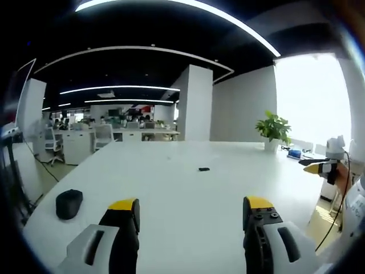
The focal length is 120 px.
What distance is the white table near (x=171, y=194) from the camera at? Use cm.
Around 29 cm
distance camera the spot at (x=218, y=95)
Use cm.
Around 432 cm
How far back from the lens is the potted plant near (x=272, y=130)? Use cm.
Around 87 cm
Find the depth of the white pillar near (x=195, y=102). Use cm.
Around 382 cm
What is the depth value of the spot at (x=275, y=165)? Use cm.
Around 54 cm
